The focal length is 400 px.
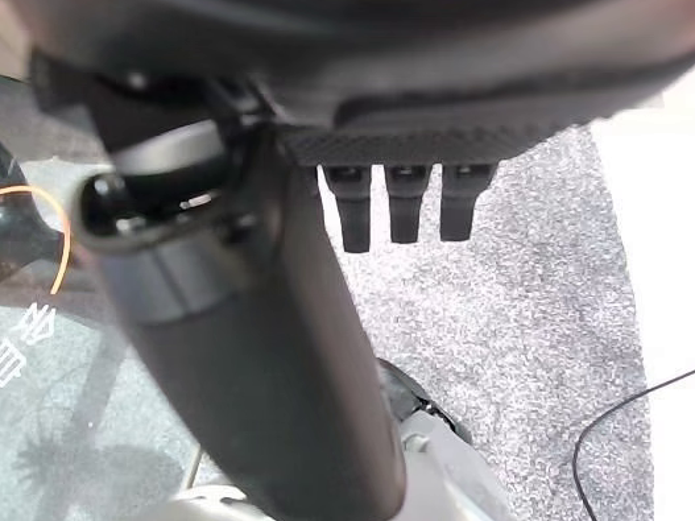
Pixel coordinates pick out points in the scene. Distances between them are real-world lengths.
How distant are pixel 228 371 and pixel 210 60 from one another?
0.044 metres

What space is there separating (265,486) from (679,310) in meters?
0.655

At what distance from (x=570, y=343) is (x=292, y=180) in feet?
1.882

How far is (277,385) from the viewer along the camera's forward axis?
0.224 ft

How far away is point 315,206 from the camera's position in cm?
7.4

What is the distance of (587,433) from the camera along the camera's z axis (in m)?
0.489

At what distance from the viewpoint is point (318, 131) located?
0.064 metres

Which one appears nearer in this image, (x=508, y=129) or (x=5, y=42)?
(x=508, y=129)

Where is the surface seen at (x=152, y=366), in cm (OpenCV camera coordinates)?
(-3.1, 1.7, 6.5)

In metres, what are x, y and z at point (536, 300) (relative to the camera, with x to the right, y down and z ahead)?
(0.269, 0.056, 0.553)

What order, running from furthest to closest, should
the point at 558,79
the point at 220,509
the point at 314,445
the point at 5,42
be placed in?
the point at 5,42 > the point at 220,509 > the point at 314,445 > the point at 558,79

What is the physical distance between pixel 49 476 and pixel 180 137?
721 mm

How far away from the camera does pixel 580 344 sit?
0.526 metres

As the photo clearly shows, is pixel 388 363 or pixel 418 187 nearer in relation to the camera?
pixel 418 187

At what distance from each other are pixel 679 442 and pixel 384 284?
1.407 feet

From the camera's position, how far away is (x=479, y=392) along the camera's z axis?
52.0 cm

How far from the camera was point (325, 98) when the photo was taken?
55mm

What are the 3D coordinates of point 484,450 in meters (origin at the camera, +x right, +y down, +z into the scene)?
(0.177, 0.245, 0.496)

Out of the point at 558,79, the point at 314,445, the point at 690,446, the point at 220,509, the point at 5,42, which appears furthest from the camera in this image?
the point at 5,42

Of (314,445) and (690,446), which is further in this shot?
(690,446)

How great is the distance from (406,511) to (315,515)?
0.085m

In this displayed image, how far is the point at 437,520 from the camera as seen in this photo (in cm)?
17.5

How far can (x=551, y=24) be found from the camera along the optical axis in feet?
0.152
